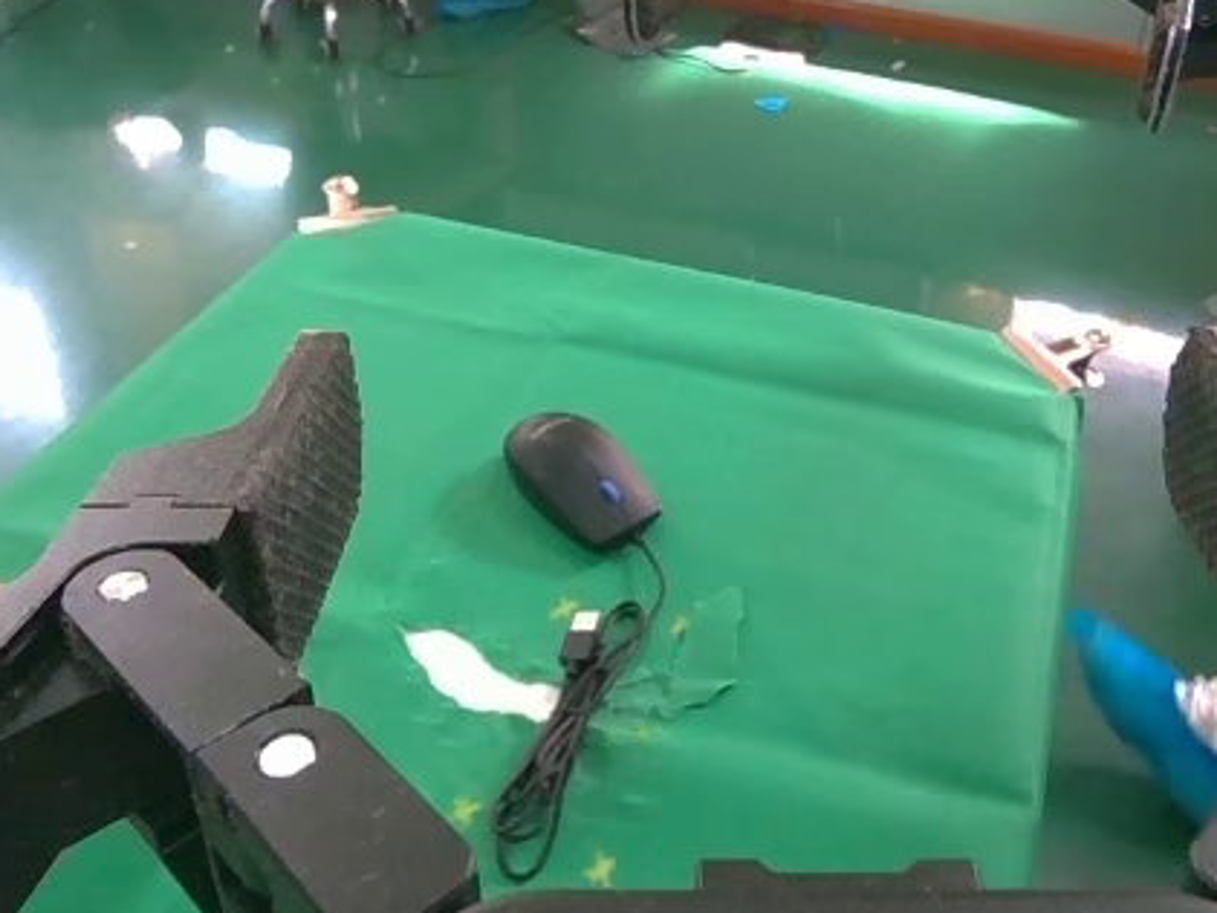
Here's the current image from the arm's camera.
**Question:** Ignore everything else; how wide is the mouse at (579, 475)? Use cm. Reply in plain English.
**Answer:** The real-world width of the mouse at (579, 475) is close to 5.7 cm.

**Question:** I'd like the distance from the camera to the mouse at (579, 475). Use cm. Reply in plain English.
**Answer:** The mouse at (579, 475) sits 67.6 cm from the camera.

